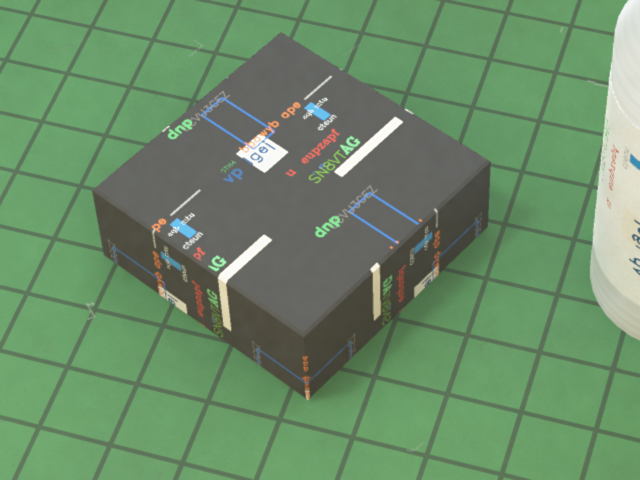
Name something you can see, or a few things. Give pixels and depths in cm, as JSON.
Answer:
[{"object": "box", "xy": [293, 211], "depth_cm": 57.0}]

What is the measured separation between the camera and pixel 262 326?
1.830 feet

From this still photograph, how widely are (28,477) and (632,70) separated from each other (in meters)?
0.187

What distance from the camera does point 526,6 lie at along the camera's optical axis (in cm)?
65.5

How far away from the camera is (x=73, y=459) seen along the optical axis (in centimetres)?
55.9

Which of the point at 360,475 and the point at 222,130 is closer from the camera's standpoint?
the point at 360,475

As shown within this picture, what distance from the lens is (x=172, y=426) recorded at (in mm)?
564

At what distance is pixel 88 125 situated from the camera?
631mm

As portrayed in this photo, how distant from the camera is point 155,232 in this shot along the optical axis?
567mm

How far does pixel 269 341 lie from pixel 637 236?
99 mm

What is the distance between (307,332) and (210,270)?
33 mm

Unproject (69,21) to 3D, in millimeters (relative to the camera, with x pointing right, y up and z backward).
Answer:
(-77, 67, -658)

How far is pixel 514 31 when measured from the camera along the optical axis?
649 millimetres

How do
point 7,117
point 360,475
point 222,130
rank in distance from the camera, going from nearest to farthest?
point 360,475 < point 222,130 < point 7,117

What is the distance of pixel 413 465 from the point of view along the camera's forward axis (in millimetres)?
554

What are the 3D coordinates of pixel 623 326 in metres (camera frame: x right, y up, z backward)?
(0.082, -0.023, -0.577)

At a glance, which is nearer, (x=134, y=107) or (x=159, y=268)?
(x=159, y=268)

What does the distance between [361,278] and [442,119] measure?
0.293 feet
